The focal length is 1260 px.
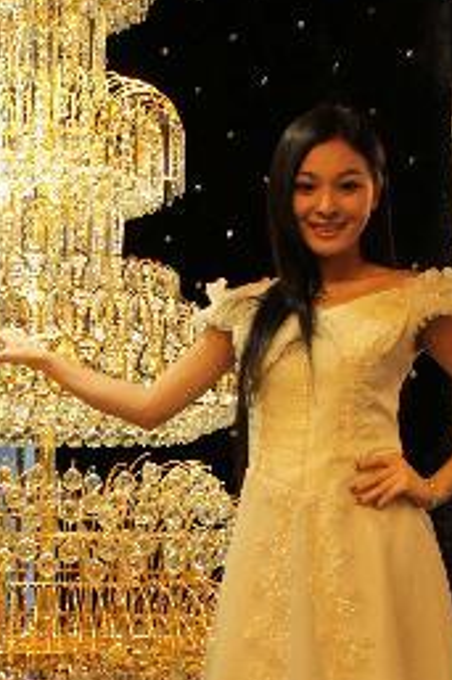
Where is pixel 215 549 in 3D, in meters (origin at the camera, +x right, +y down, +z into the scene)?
(-0.02, 0.46, 2.76)

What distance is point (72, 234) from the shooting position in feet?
10.3

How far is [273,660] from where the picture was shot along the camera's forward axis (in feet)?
6.11

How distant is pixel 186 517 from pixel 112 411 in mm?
625

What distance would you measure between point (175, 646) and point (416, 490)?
0.86 meters

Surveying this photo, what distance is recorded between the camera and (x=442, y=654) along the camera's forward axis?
1.87 m

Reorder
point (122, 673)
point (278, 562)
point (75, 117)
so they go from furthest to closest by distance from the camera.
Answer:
point (75, 117) > point (122, 673) > point (278, 562)

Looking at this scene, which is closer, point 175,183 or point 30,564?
point 30,564

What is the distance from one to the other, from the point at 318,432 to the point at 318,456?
4cm

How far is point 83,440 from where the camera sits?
3163 mm

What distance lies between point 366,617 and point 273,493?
0.79ft

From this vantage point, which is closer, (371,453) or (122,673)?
(371,453)

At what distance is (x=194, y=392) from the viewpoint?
2191mm

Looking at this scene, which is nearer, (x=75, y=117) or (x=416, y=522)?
(x=416, y=522)

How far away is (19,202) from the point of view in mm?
3078

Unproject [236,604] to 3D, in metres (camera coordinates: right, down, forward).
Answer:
(0.02, 0.41, 1.91)

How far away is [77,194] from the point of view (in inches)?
122

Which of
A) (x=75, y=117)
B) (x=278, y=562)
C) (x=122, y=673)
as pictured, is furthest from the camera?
(x=75, y=117)

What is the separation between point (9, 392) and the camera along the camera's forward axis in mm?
2726

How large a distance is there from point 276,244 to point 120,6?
4.58 feet

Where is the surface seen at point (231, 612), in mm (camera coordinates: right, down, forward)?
(9, 418, 1914)

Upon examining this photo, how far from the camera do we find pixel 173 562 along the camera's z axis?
2711 millimetres

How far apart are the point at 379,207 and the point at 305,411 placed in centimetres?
37
